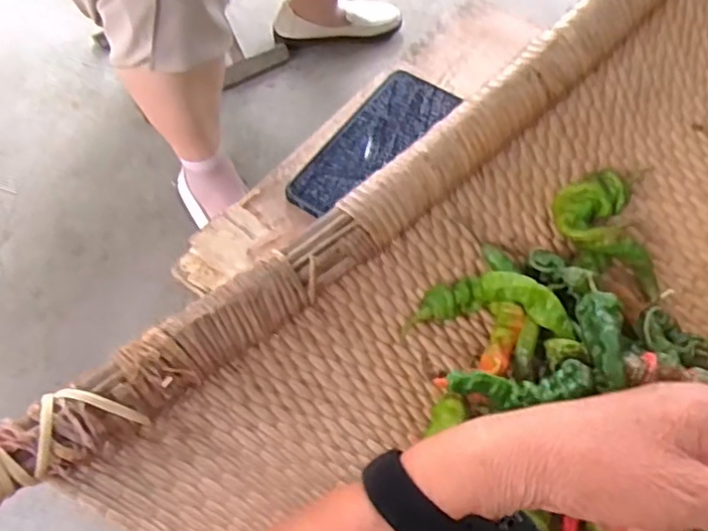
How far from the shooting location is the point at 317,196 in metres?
0.519

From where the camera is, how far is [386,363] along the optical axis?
1.404 ft

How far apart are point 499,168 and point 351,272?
0.430ft

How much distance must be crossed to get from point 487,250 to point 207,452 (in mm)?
224

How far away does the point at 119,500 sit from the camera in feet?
1.122

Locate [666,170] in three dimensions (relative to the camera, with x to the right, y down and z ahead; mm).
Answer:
(241, -73, 512)

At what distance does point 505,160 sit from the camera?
0.462 metres

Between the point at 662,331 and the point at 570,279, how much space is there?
0.231 feet

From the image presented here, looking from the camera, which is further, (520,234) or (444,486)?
(520,234)

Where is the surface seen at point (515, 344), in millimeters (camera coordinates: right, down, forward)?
(101, 50, 417)

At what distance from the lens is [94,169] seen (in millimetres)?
1068

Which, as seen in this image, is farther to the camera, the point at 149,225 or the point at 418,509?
the point at 149,225

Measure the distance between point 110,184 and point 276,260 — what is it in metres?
0.765

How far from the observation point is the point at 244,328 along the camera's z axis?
1.268 ft

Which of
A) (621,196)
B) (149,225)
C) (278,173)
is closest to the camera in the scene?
(621,196)

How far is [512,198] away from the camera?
1.542 feet

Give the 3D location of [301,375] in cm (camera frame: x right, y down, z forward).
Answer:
(-3.2, 6.8, 40.8)

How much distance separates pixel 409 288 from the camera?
1.461 feet

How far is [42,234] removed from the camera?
0.990 meters

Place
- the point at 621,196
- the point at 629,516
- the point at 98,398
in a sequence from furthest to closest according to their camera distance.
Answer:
1. the point at 621,196
2. the point at 98,398
3. the point at 629,516

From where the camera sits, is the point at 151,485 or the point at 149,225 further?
the point at 149,225

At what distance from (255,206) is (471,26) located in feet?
0.955

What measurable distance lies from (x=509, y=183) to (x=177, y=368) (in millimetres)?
257
